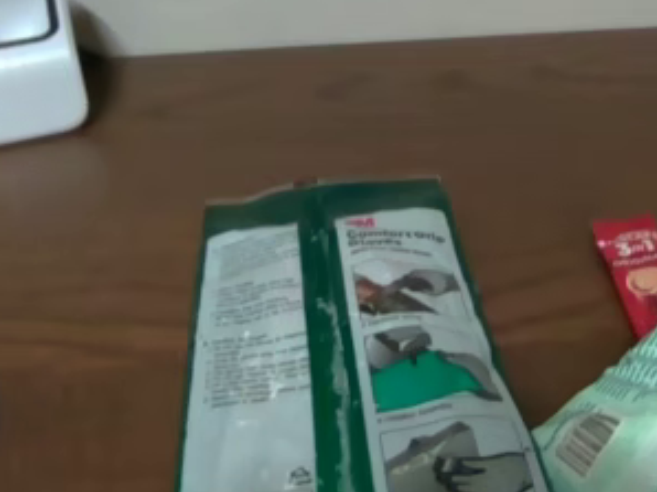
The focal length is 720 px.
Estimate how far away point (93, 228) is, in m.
0.407
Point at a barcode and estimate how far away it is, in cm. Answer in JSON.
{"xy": [594, 431], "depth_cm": 26.1}
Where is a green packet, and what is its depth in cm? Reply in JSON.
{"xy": [358, 444], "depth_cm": 25.8}
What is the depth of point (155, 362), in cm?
31.9
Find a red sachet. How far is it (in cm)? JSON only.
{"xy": [627, 237], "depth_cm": 36.2}
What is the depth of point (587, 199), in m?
0.409
